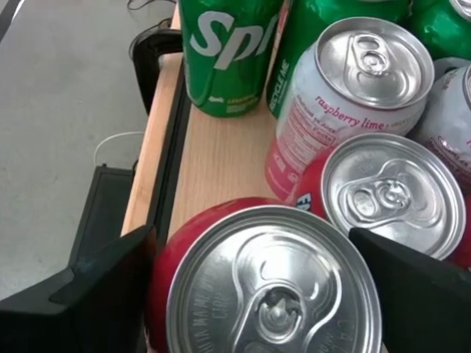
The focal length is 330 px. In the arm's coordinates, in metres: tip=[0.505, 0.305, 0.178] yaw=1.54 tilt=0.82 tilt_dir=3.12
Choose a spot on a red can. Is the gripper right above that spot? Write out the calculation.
Red can: pixel (257, 286)
Spot straight below the gripper: (253, 239)
Offset right in the image ≈ -0.001 m
Offset up in the image ≈ -0.019 m
Image right, in the arm's axes = (cos(yaw), sin(yaw)) = (cos(1.54), sin(1.54)) = (0.031, 1.000)
Image up, in the arm's axes = (-sin(yaw), cos(yaw)) = (-1.000, 0.031)
Move = offset right × image right + offset up × image up = -0.001 × (0.031, 1.000) + (-0.019) × (-1.000, 0.031) = (0.019, -0.002) m
Target = tip + move = (0.505, 0.305) + (0.019, -0.002) = (0.524, 0.303) m
Distance to move = √(0.019² + (-0.002)²) = 0.019 m
Lined up (within 0.02 m)? 0.019 < 0.02, so yes
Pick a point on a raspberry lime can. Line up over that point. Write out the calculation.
Raspberry lime can: pixel (352, 95)
Spot straight below the gripper: (253, 239)
Offset right in the image ≈ 0.045 m
Offset up in the image ≈ 0.063 m
Image right, in the arm's axes = (cos(yaw), sin(yaw)) = (cos(1.54), sin(1.54)) = (0.031, 1.000)
Image up, in the arm's axes = (-sin(yaw), cos(yaw)) = (-1.000, 0.031)
Move = offset right × image right + offset up × image up = 0.045 × (0.031, 1.000) + 0.063 × (-1.000, 0.031) = (-0.062, 0.047) m
Target = tip + move = (0.505, 0.305) + (-0.062, 0.047) = (0.443, 0.352) m
Distance to move = √((-0.062)² + 0.047²) = 0.078 m
Lined up before moving (within 0.02 m)? 0.078 ≥ 0.02, so no
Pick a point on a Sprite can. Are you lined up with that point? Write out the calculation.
Sprite can: pixel (225, 50)
Spot straight below the gripper: (253, 239)
Offset right in the image ≈ -0.009 m
Offset up in the image ≈ 0.130 m
Image right, in the arm's axes = (cos(yaw), sin(yaw)) = (cos(1.54), sin(1.54)) = (0.031, 1.000)
Image up, in the arm's axes = (-sin(yaw), cos(yaw)) = (-1.000, 0.031)
Move = offset right × image right + offset up × image up = -0.009 × (0.031, 1.000) + 0.130 × (-1.000, 0.031) = (-0.130, -0.005) m
Target = tip + move = (0.505, 0.305) + (-0.130, -0.005) = (0.375, 0.300) m
Distance to move = √((-0.130)² + (-0.005)²) = 0.130 m
Lined up (within 0.02 m)? 0.130 ≥ 0.02, so no
